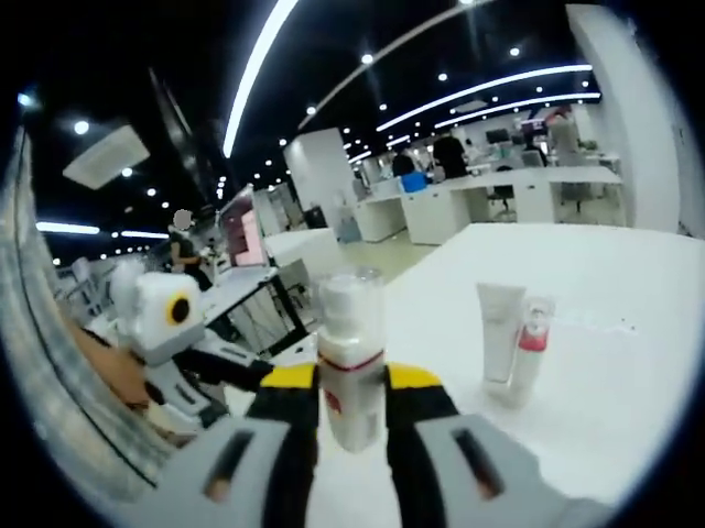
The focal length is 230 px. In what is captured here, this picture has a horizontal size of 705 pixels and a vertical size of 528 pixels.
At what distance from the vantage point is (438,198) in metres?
2.466

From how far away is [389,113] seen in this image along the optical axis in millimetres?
4647

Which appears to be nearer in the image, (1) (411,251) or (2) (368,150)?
(1) (411,251)

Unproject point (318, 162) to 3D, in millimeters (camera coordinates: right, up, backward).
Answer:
(-699, 2067, -4421)

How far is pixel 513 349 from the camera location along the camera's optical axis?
210mm

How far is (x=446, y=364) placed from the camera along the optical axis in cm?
35.2

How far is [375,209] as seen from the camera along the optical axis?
3.716 meters

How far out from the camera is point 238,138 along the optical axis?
11.283 ft

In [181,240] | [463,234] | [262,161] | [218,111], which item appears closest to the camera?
[463,234]

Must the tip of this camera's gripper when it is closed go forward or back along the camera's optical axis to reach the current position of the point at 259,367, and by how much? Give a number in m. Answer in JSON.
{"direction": "forward", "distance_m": 0.054}

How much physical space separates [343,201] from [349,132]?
2106 millimetres

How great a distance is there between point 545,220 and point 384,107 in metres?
4.165

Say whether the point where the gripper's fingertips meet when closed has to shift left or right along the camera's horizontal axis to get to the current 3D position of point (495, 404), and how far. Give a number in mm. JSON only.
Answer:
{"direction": "right", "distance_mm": 193}

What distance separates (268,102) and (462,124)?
15.640ft

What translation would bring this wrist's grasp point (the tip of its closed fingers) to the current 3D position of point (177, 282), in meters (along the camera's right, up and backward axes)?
(-0.152, 0.039, -0.019)

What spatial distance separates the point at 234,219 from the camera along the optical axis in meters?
0.665

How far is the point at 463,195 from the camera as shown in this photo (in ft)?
8.114

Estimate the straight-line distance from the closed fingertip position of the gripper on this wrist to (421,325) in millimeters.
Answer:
391

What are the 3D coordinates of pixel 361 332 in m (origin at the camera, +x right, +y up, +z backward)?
(0.004, -0.029, -0.093)

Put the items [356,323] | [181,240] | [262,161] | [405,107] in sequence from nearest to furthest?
[356,323] → [181,240] → [405,107] → [262,161]

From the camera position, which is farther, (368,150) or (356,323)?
(368,150)

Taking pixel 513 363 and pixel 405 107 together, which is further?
pixel 405 107

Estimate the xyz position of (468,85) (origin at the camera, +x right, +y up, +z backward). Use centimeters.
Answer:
(234.3, 358.1, -317.6)

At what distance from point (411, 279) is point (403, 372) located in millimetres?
625

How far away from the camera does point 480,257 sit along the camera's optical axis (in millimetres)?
662

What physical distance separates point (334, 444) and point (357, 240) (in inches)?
164.91

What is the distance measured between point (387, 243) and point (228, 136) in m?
3.051
